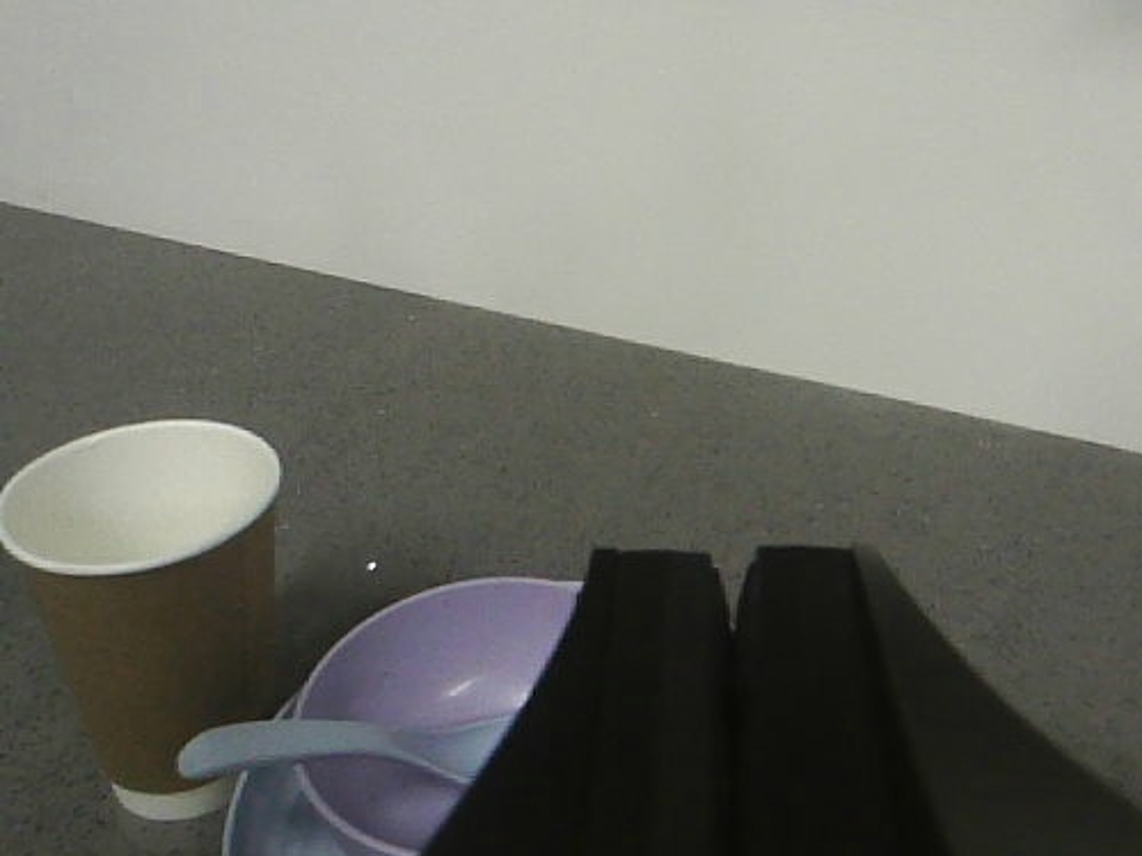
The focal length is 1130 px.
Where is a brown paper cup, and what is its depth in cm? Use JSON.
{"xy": [145, 596], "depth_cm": 36.7}
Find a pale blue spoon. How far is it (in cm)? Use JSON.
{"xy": [300, 747], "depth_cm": 37.4}
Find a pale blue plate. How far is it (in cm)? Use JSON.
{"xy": [262, 847], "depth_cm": 39.8}
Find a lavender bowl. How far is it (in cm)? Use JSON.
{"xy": [424, 685], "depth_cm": 45.7}
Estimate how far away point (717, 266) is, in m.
0.752
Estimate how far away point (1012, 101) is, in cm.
65.1
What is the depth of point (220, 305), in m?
0.792
